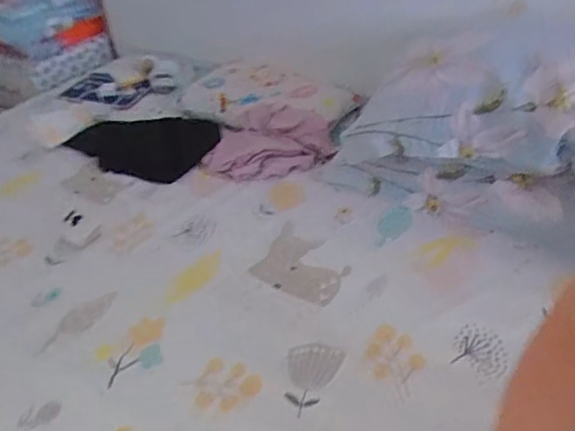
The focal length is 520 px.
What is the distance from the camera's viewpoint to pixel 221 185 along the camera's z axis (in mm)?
1135

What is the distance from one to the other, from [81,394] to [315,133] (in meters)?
0.731

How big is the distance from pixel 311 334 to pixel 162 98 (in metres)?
0.862

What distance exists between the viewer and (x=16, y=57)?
1.597 meters

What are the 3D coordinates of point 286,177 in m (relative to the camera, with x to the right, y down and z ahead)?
(-0.002, -0.085, 1.152)

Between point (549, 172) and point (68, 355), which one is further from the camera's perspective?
point (549, 172)

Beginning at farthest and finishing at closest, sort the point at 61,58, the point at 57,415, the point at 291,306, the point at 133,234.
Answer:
the point at 61,58
the point at 133,234
the point at 291,306
the point at 57,415

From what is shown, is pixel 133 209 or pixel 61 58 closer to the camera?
pixel 133 209

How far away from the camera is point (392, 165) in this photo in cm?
102.7

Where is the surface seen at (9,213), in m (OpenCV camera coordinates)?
(-0.553, -0.005, 1.030)

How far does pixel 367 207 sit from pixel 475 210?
0.205 m

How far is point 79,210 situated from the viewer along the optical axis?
1.046m

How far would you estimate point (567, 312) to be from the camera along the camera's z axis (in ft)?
1.325

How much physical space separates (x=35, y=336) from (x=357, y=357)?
51.2cm

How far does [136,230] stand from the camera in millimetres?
1028

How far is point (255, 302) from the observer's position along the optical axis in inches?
33.81

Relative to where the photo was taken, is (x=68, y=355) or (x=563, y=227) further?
(x=563, y=227)

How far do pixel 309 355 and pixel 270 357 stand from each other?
2.40 inches

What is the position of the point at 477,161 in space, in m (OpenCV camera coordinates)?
(0.336, -0.096, 0.915)

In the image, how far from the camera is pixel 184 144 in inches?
50.87

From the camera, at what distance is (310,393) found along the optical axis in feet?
2.437

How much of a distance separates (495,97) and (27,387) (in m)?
0.870

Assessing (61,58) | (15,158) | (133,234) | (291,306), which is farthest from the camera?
(61,58)
